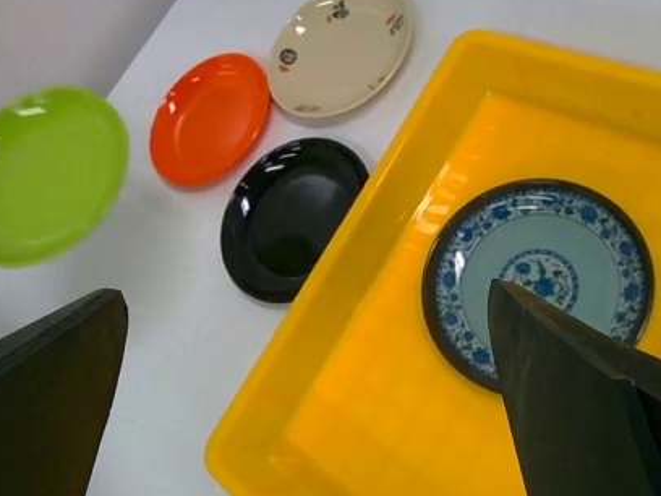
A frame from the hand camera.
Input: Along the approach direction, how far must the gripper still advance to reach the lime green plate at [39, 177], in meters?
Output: 0.26 meters
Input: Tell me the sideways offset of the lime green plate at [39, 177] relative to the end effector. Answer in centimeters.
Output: left 22 centimeters
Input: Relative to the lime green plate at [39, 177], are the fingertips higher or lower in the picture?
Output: lower
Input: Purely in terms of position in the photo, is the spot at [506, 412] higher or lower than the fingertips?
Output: lower
